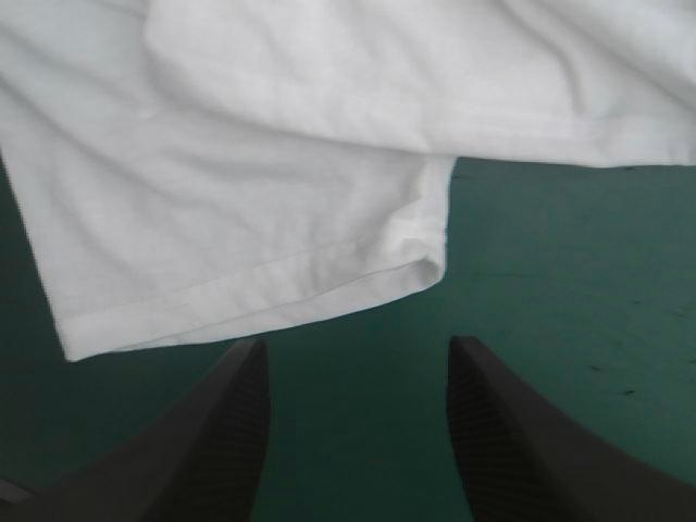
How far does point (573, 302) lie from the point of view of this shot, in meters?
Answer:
About 0.237 meters
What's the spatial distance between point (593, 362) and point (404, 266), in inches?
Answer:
About 3.8 inches
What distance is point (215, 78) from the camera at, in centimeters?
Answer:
About 21.3 centimeters
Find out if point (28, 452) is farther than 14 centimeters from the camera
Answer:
Yes
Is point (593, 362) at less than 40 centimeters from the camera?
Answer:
Yes
